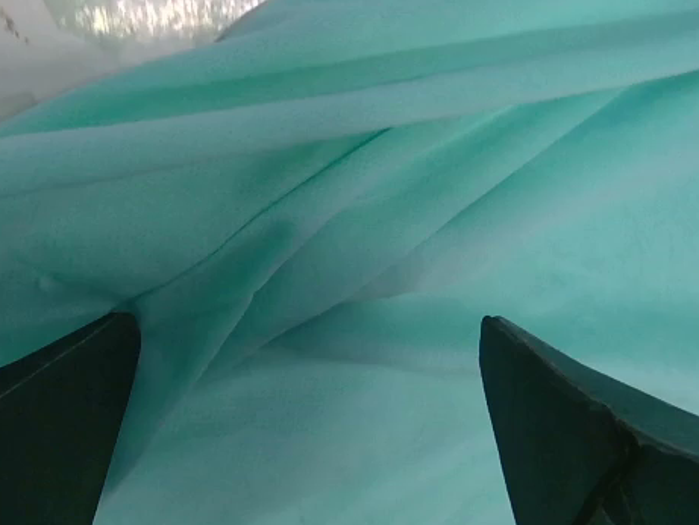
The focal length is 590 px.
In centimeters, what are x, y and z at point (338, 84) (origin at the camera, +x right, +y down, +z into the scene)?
(-0.3, -5.6, 18.3)

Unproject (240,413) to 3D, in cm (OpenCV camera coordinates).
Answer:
(-3.5, 4.8, 19.1)

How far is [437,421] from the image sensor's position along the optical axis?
0.23m

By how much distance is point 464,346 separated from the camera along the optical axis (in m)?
0.23

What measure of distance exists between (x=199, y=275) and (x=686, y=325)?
0.23 metres

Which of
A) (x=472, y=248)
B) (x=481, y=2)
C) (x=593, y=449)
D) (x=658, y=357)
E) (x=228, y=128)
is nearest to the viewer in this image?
(x=593, y=449)

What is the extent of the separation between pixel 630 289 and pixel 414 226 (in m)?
0.12

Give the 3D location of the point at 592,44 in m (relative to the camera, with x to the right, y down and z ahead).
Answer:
(0.088, -0.079, 0.211)

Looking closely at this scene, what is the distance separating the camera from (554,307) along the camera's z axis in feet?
0.79

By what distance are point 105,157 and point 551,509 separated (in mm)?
129

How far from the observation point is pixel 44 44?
0.13 metres

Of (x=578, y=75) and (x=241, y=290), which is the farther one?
(x=578, y=75)

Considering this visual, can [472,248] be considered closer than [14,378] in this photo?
No

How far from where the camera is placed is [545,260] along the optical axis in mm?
234

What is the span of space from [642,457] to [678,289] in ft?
0.74

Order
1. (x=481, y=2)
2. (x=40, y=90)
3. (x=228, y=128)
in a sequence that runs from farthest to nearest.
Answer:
(x=481, y=2) > (x=228, y=128) > (x=40, y=90)

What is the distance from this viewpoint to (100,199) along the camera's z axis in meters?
0.15

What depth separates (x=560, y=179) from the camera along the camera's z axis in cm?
22.5

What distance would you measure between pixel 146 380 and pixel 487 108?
141 millimetres

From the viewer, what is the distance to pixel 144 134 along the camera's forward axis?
15.6 centimetres

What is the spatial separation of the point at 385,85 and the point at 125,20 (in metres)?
0.09

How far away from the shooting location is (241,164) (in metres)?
0.17

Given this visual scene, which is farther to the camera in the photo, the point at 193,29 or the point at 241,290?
the point at 241,290
